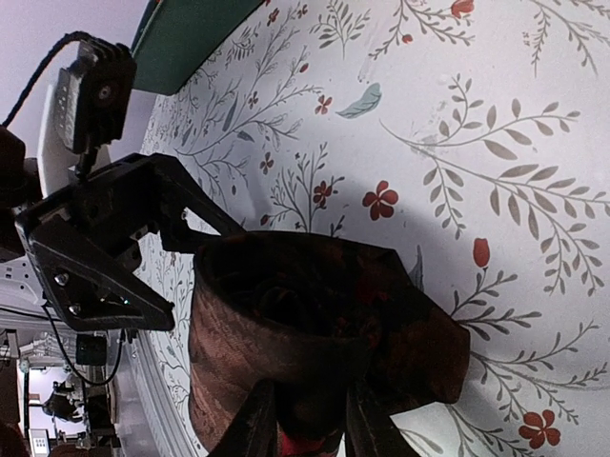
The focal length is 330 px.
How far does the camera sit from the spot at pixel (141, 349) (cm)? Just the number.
40.6
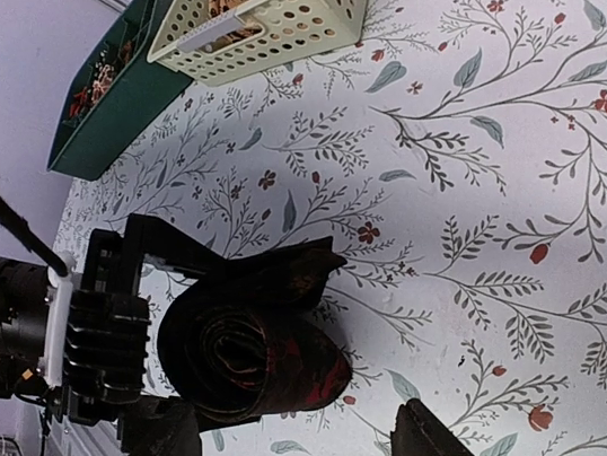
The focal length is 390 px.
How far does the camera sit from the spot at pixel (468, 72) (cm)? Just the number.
21.6
